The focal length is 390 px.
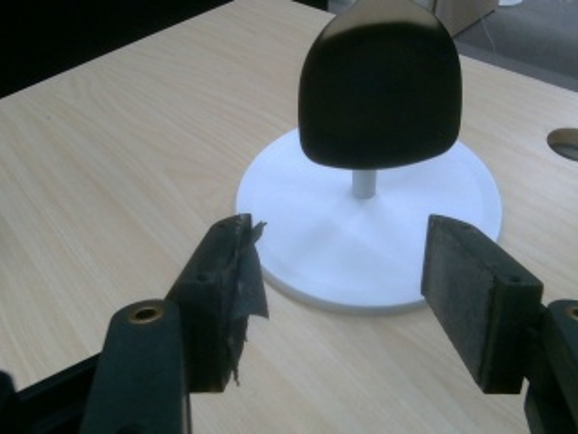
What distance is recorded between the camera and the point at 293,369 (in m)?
0.243

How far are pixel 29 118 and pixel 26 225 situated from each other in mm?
179

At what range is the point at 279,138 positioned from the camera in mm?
376

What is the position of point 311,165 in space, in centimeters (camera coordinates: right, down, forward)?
(2.0, -4.6, 34.8)

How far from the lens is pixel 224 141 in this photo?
0.398 metres

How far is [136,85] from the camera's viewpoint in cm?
48.7

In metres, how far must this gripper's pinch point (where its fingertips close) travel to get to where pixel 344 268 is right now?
0.168

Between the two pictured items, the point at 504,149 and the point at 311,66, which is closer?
the point at 311,66

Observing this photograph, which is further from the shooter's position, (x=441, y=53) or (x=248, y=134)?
(x=248, y=134)

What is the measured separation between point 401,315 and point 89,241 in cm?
25.3

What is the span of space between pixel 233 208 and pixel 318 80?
0.175 meters

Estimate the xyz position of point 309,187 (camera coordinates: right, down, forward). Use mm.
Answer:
(18, -25, 330)

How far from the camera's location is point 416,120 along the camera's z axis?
189 mm

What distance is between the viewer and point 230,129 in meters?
0.411

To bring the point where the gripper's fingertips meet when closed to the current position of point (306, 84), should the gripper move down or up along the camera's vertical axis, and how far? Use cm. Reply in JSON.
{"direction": "up", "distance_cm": 7.0}

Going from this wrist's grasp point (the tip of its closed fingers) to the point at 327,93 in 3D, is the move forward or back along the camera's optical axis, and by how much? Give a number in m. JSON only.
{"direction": "forward", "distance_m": 0.073}

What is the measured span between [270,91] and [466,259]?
15.99 inches

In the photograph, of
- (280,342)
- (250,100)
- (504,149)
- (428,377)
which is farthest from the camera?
(250,100)

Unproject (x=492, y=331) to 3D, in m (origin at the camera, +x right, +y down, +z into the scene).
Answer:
(0.038, 0.021, 0.071)

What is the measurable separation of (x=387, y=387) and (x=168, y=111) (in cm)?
36.1

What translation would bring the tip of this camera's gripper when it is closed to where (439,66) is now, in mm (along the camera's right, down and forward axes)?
(55, -74, 61)

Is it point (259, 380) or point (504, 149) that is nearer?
point (259, 380)

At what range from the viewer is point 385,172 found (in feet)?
1.089

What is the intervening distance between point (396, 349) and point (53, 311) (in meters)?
0.242

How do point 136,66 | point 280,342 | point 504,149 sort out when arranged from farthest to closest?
point 136,66
point 504,149
point 280,342

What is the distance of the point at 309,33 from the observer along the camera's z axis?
0.537 meters

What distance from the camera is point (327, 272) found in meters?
0.274
